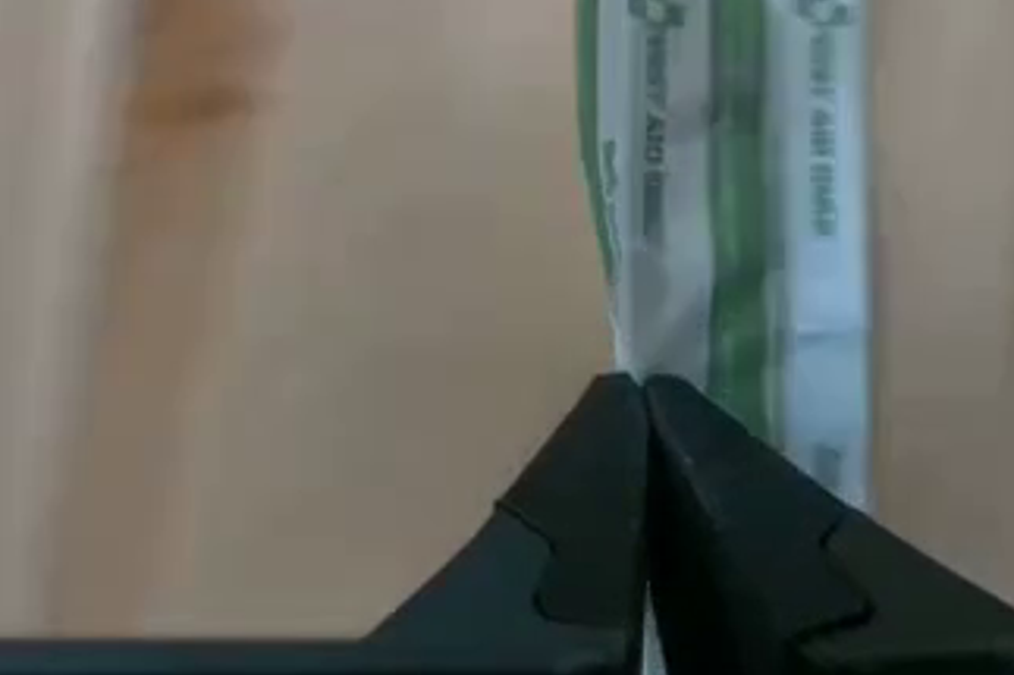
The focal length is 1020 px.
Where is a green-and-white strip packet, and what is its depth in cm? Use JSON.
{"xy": [723, 14], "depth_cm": 10.5}
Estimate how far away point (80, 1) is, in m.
0.11
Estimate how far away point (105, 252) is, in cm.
10.9
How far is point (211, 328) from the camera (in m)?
0.11
